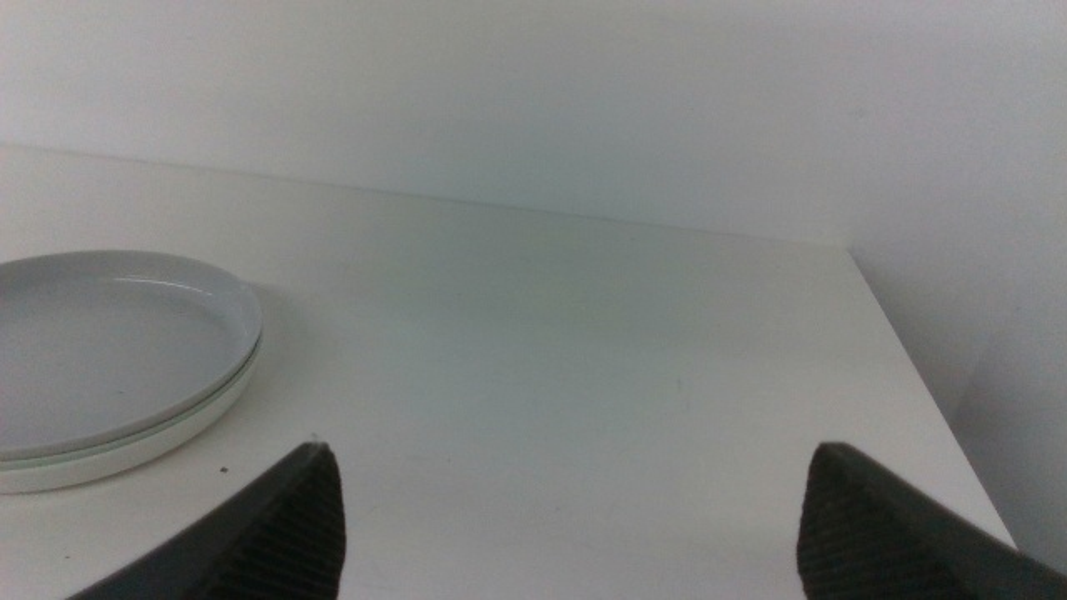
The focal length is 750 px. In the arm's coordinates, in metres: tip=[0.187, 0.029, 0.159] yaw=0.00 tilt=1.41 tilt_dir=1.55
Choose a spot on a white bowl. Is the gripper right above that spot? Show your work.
White bowl: pixel (117, 462)
Where the gripper would land: below the image
Offset right in the image ≈ -0.170 m
Offset up in the image ≈ 0.164 m
Image right, in the arm's axes = (cos(yaw), sin(yaw)) = (cos(0.00), sin(0.00)) = (1.000, 0.000)
Image up, in the arm's axes = (-sin(yaw), cos(yaw)) = (0.000, 1.000)
Move = offset right · image right + offset up · image up = -0.170 · (1.000, 0.000) + 0.164 · (0.000, 1.000) = (-0.170, 0.164) m
Goal = tip + move = (0.187, 0.029) + (-0.170, 0.164) = (0.017, 0.193) m
Distance to move = √((-0.170)² + 0.164²) = 0.236 m
Lined up (within 0.02 m)? 0.236 ≥ 0.02, so no
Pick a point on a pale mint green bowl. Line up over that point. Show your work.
Pale mint green bowl: pixel (192, 424)
Where the gripper would land: below the image
Offset right in the image ≈ -0.149 m
Offset up in the image ≈ 0.191 m
Image right, in the arm's axes = (cos(yaw), sin(yaw)) = (cos(0.00), sin(0.00)) = (1.000, 0.000)
Image up, in the arm's axes = (-sin(yaw), cos(yaw)) = (0.000, 1.000)
Move = offset right · image right + offset up · image up = -0.149 · (1.000, 0.000) + 0.191 · (0.000, 1.000) = (-0.149, 0.191) m
Goal = tip + move = (0.187, 0.029) + (-0.149, 0.191) = (0.038, 0.220) m
Distance to move = √((-0.149)² + 0.191²) = 0.242 m
Lined up already (within 0.02 m)? 0.242 ≥ 0.02, so no
